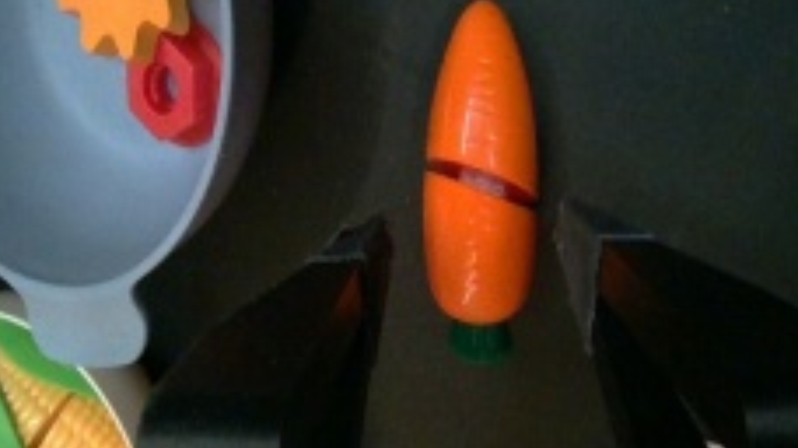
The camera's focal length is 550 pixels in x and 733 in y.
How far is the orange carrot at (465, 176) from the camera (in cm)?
16.2
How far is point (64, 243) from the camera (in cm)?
17.5
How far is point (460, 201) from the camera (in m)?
0.156
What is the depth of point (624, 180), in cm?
17.3
